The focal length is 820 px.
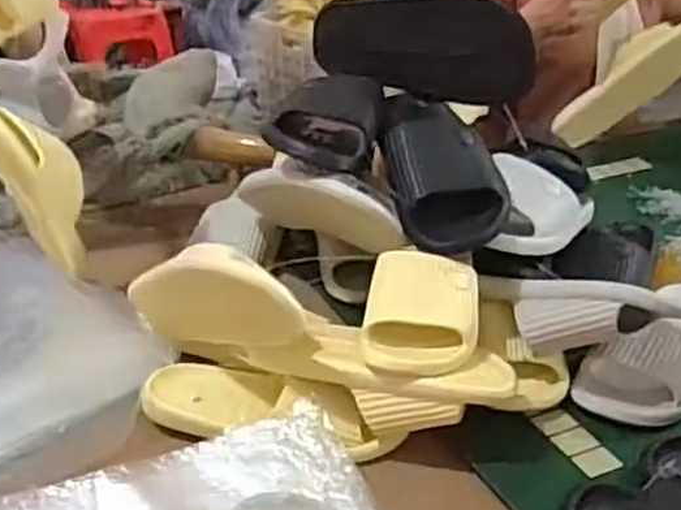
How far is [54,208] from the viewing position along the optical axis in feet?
2.75

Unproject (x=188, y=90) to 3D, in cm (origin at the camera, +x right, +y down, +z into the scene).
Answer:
(-26.3, -27.9, 148.2)

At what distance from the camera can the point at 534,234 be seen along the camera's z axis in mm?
796

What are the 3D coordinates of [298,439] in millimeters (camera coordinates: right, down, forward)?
(-36, 160, 691)

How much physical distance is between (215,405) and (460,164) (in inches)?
12.82

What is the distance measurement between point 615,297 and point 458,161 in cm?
19.4

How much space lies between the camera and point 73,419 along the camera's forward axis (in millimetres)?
776

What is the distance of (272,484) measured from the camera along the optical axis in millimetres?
652

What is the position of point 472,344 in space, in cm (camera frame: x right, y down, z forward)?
(11.7, 8.1, 71.8)

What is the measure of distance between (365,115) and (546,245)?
0.21m

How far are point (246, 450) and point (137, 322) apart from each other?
25.6 cm

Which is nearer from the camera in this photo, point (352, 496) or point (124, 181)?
point (352, 496)

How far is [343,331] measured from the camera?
741mm

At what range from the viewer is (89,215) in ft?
3.82

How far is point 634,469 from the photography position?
2.278ft

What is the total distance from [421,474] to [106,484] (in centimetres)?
26.6

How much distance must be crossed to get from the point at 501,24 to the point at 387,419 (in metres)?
0.48

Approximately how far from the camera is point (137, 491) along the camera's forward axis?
64.3 centimetres

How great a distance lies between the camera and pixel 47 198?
0.82m

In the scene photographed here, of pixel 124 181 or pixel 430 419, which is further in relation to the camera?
pixel 124 181
